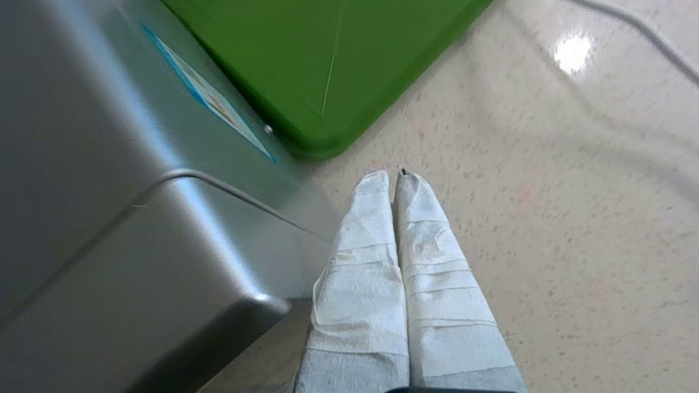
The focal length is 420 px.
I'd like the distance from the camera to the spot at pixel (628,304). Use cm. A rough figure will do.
Roughly 30 centimeters.
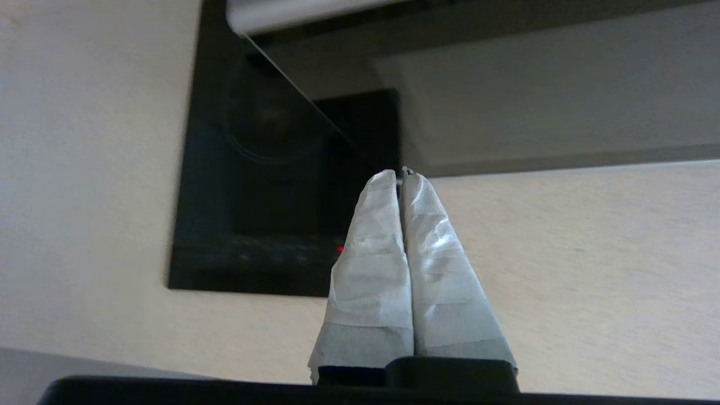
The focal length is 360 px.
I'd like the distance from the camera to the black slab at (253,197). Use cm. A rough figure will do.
Roughly 42 centimeters.
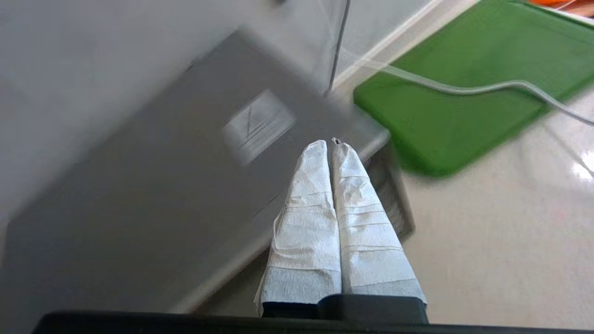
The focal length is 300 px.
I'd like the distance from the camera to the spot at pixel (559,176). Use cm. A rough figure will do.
Roughly 42 centimeters.
